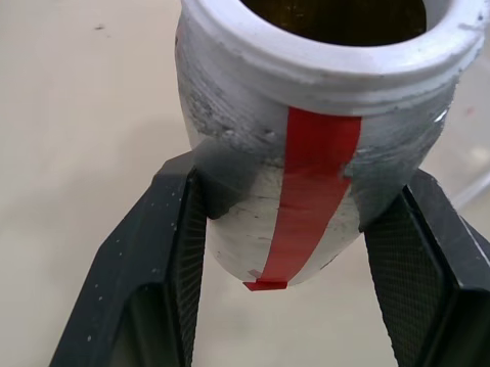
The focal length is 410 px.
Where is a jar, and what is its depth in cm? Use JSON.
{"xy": [338, 8], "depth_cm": 7.5}
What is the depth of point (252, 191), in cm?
6.7
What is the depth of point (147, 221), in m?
0.067
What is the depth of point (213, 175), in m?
0.072
